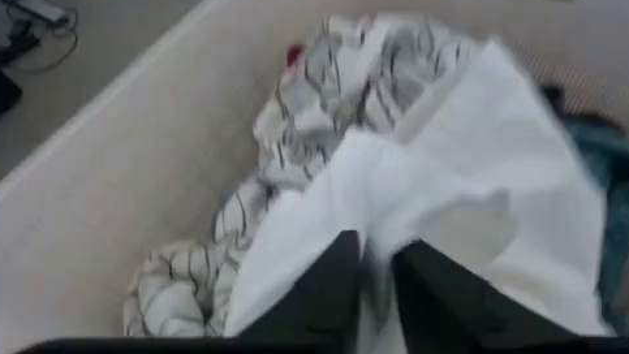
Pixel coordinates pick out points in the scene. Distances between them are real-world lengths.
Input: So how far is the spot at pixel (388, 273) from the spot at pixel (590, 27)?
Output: 0.251 m
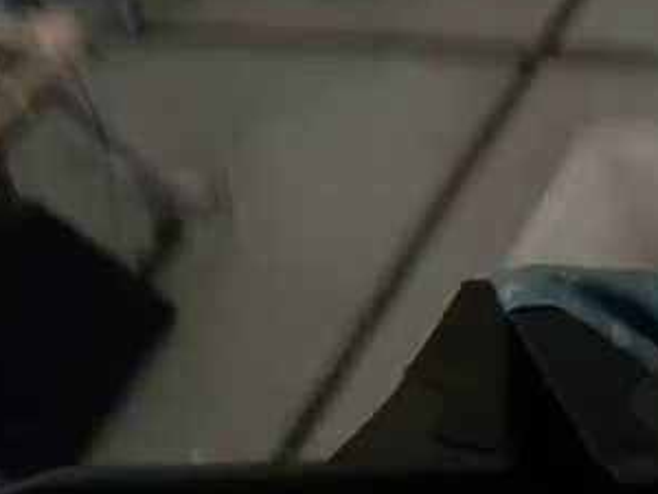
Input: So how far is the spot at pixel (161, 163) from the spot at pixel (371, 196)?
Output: 1.132 m
